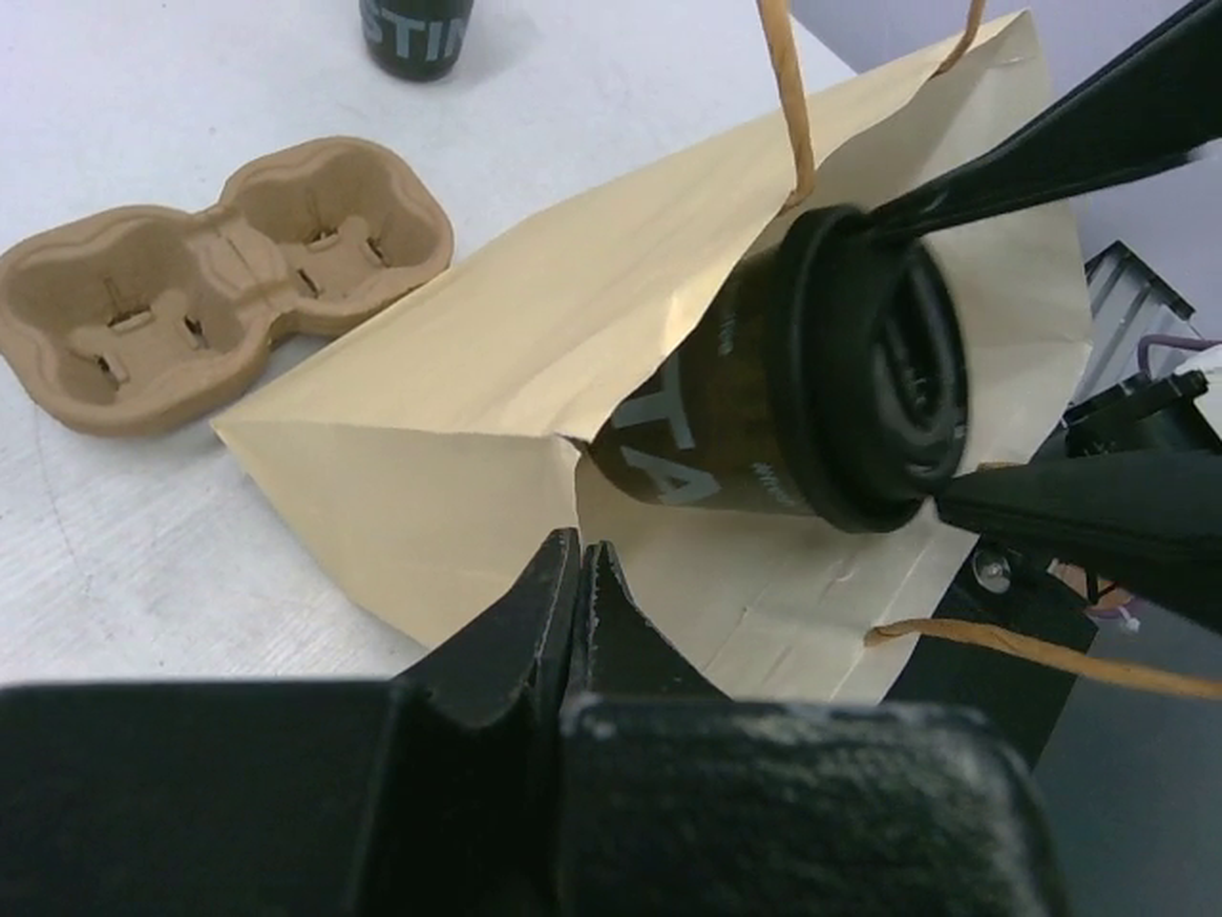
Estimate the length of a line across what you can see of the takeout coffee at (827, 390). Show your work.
Physical span ≈ 8.9 cm
Edges: (727, 509), (934, 264)
Span in the image = √((934 - 727)² + (509 - 264)²) = 321 px
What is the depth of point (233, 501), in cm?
37.9
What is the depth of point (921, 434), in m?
0.187
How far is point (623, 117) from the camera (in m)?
0.559
